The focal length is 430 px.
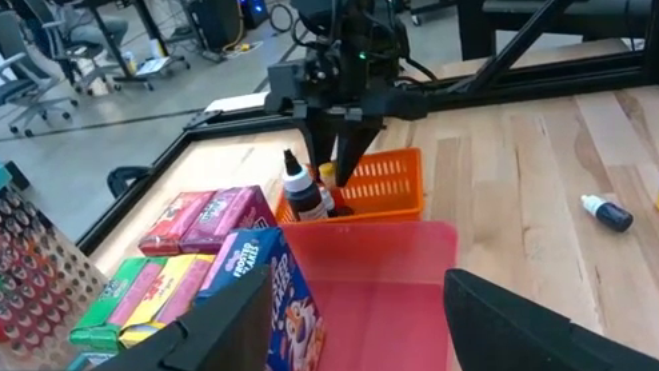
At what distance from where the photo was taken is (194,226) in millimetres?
336

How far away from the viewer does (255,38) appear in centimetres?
457.7

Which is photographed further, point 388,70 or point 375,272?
point 388,70

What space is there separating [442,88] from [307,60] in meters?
0.32

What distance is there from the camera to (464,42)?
90.8 centimetres

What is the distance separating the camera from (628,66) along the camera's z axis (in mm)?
600

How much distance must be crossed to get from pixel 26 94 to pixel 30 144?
71.0cm

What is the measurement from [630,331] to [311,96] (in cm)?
34.4

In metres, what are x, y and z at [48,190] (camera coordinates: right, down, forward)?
(-1.887, 0.031, 2.839)

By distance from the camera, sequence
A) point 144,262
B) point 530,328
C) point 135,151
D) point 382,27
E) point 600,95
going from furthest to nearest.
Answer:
point 135,151
point 600,95
point 382,27
point 144,262
point 530,328

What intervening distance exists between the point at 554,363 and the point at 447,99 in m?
0.62

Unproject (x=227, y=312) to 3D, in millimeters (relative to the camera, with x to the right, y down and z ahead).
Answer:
(-19, 23, 77)

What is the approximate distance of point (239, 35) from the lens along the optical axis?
176.60 inches

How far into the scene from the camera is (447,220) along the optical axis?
455 mm

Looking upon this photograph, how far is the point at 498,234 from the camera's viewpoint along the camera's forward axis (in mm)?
422

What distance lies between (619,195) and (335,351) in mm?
314

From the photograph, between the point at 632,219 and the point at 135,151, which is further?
the point at 135,151

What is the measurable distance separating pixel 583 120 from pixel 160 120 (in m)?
3.27

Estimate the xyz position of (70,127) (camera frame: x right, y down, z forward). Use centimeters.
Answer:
(-232.7, -51.9, 382.8)

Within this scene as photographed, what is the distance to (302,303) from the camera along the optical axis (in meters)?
0.33

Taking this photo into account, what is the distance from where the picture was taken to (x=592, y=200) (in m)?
0.41

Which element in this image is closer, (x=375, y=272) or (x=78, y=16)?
(x=375, y=272)

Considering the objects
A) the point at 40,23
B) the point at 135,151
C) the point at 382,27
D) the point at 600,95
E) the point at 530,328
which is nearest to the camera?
the point at 530,328
